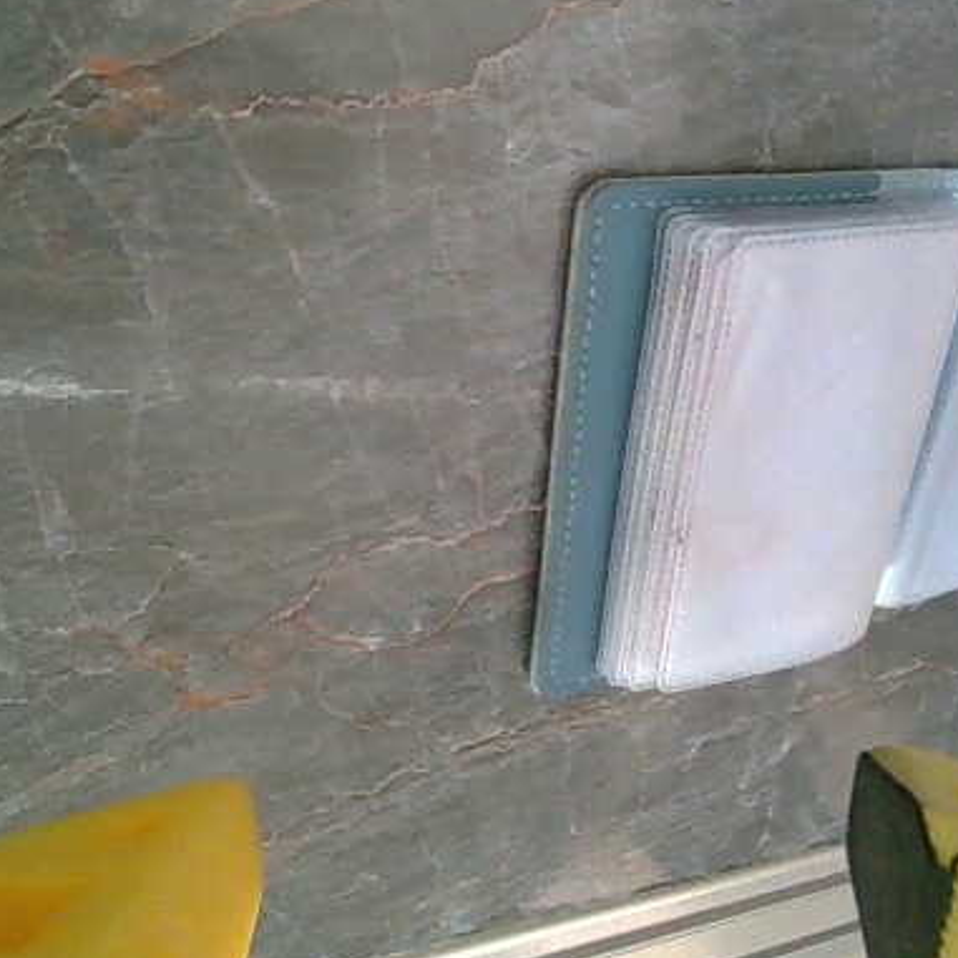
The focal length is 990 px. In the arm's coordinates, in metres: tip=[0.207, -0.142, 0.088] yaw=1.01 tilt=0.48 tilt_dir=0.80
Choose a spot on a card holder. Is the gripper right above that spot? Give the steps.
Card holder: pixel (803, 431)
Going straight down, the gripper lands at: (321, 422)
Gap right in the picture ≈ 0.081 m
Gap up in the picture ≈ -0.015 m
Picture right, in the arm's axes = (cos(yaw), sin(yaw)) = (cos(1.01), sin(1.01)) = (0.532, 0.847)
Picture up, in the arm's axes = (-sin(yaw), cos(yaw)) = (-0.847, 0.532)
Move = gap right × picture right + gap up × picture up = 0.081 × (0.532, 0.847) + (-0.015) × (-0.847, 0.532) = (0.056, 0.061) m
Target = tip + move = (0.207, -0.142) + (0.056, 0.061) = (0.263, -0.081) m
Length of the move = √(0.056² + 0.061²) = 0.083 m
Lined up (within 0.02 m)? 0.083 ≥ 0.02, so no
